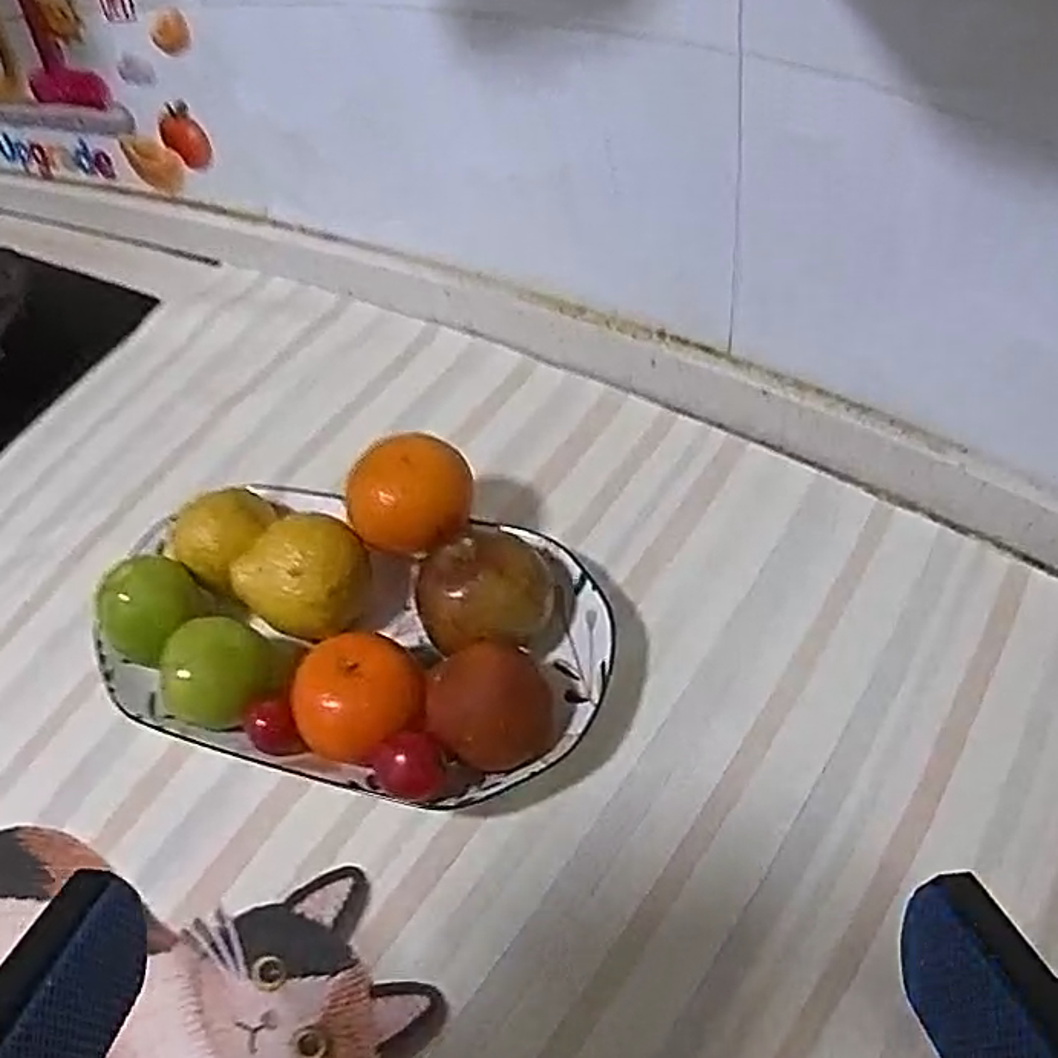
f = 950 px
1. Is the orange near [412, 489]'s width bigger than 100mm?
no
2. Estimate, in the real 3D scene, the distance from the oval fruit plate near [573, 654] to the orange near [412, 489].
110mm
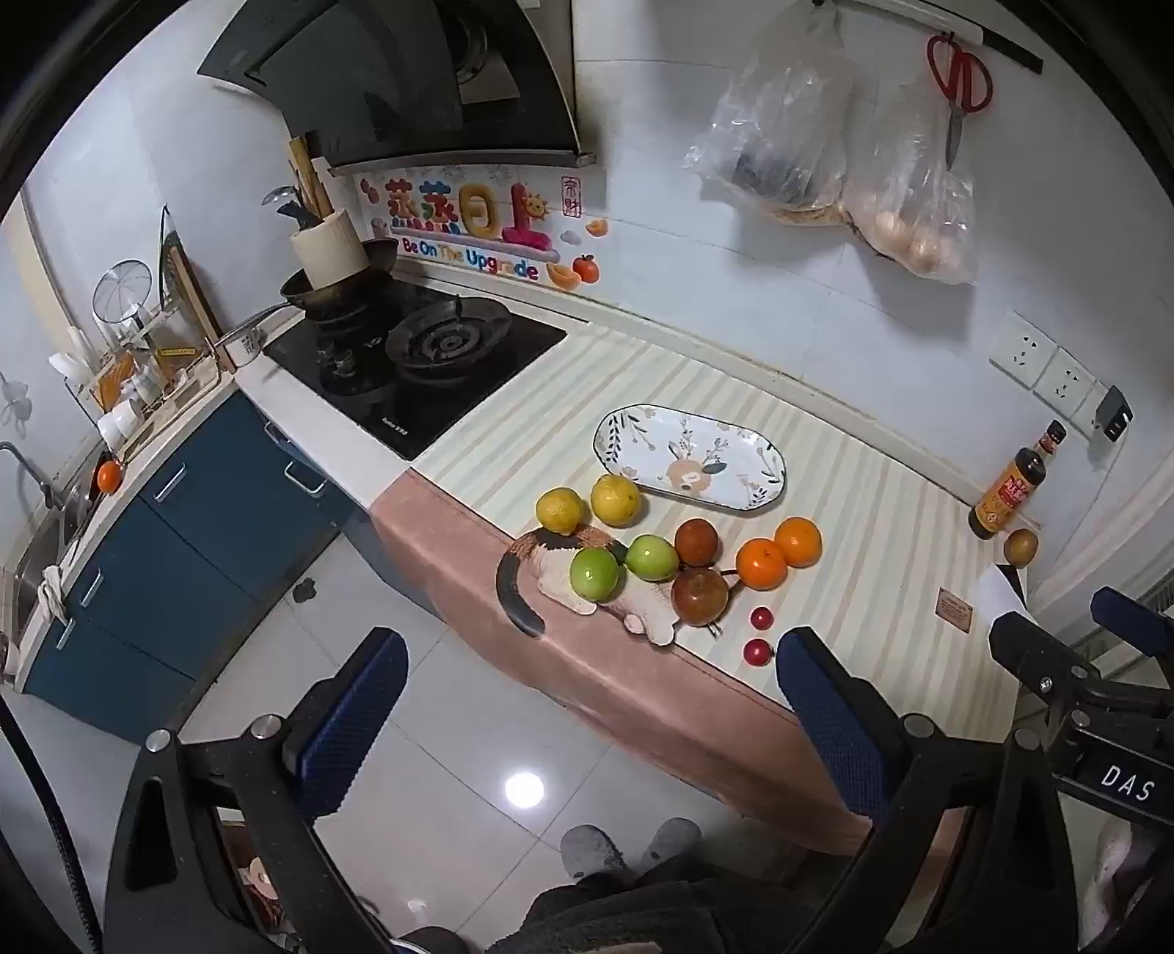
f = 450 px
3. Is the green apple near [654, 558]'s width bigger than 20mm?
yes
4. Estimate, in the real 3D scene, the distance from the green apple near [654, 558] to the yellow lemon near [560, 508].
130mm
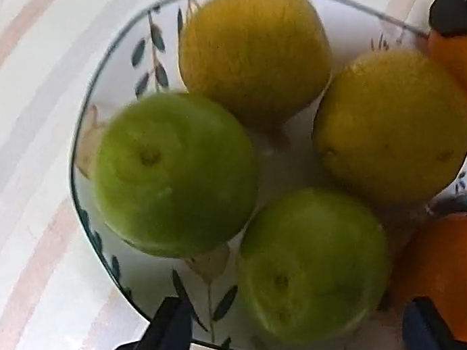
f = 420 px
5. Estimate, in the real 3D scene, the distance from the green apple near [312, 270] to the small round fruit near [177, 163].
50mm
